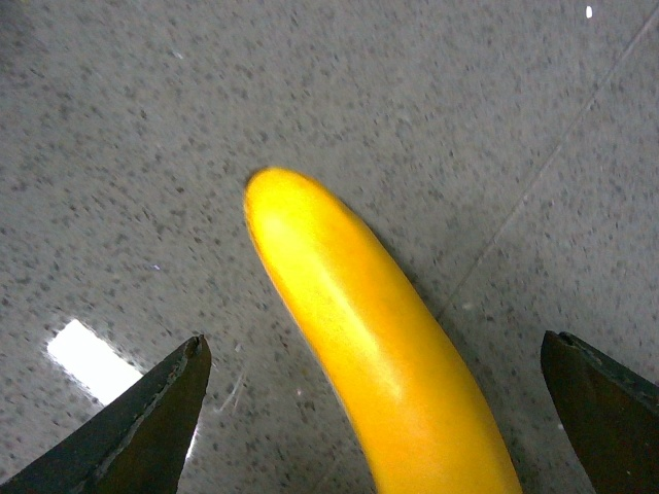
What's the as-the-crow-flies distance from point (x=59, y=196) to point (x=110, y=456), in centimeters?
13.6 centimetres

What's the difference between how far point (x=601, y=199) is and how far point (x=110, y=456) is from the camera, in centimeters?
10.7 centimetres

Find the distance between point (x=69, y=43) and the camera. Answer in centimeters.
18.5 centimetres

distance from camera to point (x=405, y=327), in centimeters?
11.4 centimetres

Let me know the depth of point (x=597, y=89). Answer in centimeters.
18.7 centimetres

